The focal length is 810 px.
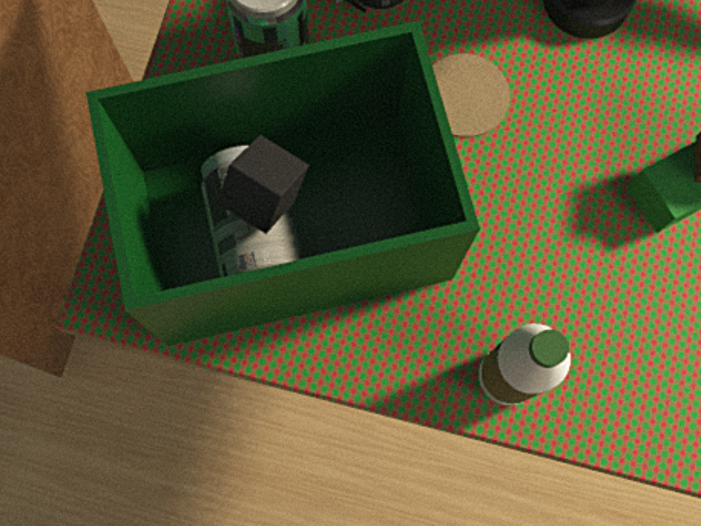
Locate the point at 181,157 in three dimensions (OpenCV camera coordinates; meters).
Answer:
(-0.178, -0.111, 0.855)

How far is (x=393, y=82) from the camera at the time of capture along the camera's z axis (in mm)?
810

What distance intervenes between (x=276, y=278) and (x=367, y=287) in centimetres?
13.5

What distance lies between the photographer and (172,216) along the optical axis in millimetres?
853

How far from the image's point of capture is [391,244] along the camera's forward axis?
67.4 centimetres

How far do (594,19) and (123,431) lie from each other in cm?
119.6

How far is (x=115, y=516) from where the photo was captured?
5.181ft

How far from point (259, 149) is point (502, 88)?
313 millimetres

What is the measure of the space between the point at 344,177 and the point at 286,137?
76mm

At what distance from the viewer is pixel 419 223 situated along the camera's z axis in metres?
0.855

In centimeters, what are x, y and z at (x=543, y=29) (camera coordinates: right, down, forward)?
(21.7, -26.1, 92.3)

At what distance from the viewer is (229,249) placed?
0.768 metres

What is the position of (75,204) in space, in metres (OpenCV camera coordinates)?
(-0.516, -0.109, 1.520)

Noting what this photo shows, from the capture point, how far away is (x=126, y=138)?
2.581 feet

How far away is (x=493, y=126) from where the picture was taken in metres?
0.885

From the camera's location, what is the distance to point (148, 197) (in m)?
0.859
